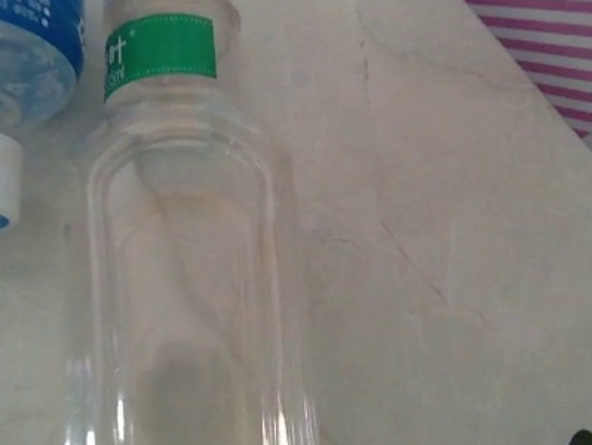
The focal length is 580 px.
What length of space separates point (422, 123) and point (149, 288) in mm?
116

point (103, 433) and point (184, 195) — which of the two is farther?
point (184, 195)

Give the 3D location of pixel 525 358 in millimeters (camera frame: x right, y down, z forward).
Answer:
(79, 47, 201)

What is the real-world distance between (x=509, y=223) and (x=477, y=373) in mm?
57

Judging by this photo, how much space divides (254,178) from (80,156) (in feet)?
0.189

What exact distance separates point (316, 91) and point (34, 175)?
0.102 meters

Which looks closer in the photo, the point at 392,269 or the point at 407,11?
the point at 392,269

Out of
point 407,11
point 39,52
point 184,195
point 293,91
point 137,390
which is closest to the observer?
point 39,52

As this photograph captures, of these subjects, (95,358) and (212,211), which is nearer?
(95,358)

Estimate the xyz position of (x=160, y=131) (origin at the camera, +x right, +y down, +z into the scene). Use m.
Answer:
(-0.035, -0.024, 0.151)

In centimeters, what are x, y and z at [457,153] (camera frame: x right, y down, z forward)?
(6.0, -2.5, 21.9)

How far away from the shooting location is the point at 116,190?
0.187 metres

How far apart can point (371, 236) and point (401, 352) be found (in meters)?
0.040

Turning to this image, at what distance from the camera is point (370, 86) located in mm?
220

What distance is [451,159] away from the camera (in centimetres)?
21.8

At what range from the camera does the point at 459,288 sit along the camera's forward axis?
8.00 inches

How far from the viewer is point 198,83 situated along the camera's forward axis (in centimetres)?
15.6

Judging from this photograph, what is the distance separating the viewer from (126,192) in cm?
18.8

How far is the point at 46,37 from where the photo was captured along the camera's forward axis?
0.149 m

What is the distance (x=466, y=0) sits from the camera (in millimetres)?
251

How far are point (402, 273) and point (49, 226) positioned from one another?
0.117 meters

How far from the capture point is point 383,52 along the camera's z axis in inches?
8.90

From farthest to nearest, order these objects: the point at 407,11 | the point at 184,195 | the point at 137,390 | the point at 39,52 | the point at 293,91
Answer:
the point at 407,11 > the point at 293,91 > the point at 184,195 > the point at 137,390 > the point at 39,52
